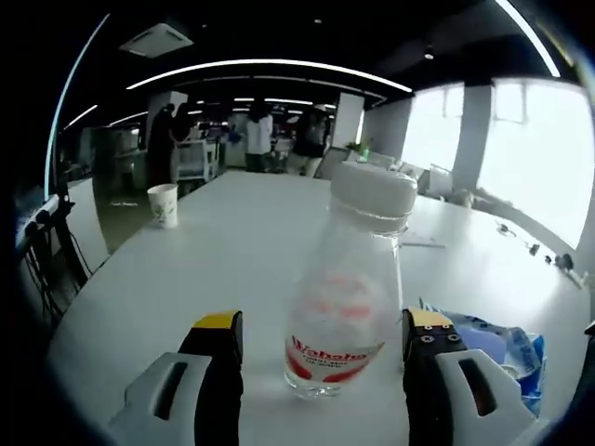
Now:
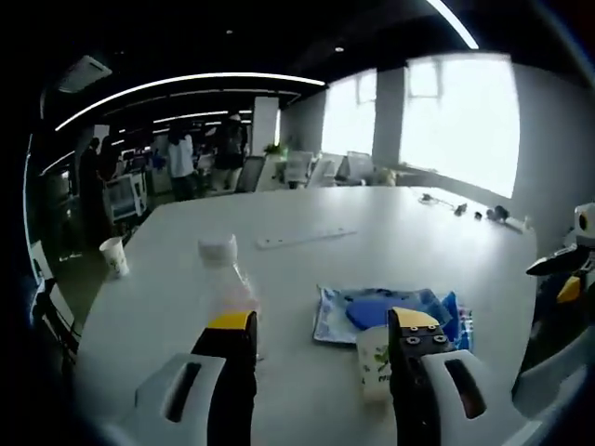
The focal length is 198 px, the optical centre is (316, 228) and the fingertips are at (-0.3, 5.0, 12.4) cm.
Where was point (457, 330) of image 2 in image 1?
[538, 378]
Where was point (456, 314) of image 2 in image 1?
[541, 362]
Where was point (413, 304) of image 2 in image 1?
[505, 340]
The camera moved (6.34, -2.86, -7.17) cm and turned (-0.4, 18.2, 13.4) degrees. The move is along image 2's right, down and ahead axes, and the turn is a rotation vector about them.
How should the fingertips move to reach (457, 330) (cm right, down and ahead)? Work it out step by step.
Match in image 1: (538, 378)
Lens distortion: too large to triangulate
Estimated depth ≈ 21.4 cm
Right of the camera ≈ 21.5 cm
Down from the camera ≈ 15.4 cm
From the fingertips = (right, down, depth) - fingertips = (21.5, 15.4, 21.4) - (-0.3, 5.0, 12.4) = (21.8, 10.4, 9.0) cm
Between the fingers? no
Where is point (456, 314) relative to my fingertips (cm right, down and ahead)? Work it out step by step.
Match in image 1: (541, 362)
Lens distortion: too large to triangulate
Estimated depth ≈ 23.6 cm
Right of the camera ≈ 22.5 cm
Down from the camera ≈ 13.7 cm
From the fingertips = (right, down, depth) - fingertips = (22.5, 13.7, 23.6) - (-0.3, 5.0, 12.4) = (22.8, 8.7, 11.2) cm
Between the fingers? no
